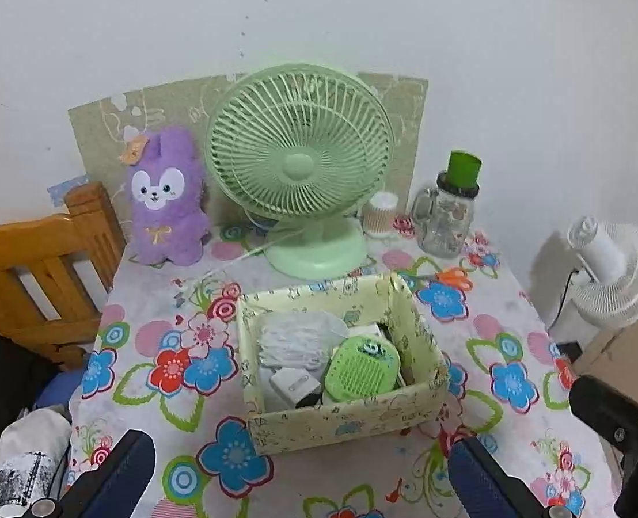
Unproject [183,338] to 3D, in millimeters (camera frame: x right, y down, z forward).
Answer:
(-185, 105, 451)

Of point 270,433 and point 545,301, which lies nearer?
point 270,433

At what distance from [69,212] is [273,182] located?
0.433m

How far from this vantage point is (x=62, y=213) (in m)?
0.523

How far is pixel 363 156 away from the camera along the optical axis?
378 mm

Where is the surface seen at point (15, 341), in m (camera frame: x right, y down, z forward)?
(-0.812, 0.169, 0.669)

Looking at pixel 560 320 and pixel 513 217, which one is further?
pixel 560 320

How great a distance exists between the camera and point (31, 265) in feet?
1.834

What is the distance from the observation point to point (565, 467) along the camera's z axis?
0.312 metres

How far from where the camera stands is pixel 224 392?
391mm

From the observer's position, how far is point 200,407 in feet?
1.221

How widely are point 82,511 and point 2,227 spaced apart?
732mm

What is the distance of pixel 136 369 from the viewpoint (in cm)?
40.8

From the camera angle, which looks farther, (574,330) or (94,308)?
(574,330)

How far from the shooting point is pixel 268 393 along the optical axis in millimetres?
380

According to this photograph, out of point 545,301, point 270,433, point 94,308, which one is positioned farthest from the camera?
point 545,301

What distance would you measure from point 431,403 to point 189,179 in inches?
17.93

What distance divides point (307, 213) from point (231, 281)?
0.598ft

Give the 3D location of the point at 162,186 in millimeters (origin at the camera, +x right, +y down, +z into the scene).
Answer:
(-236, -121, 501)

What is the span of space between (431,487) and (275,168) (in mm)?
388

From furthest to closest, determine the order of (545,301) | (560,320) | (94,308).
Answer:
(560,320)
(545,301)
(94,308)

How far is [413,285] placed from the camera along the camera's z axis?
54.8 centimetres

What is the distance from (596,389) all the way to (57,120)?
0.710 meters
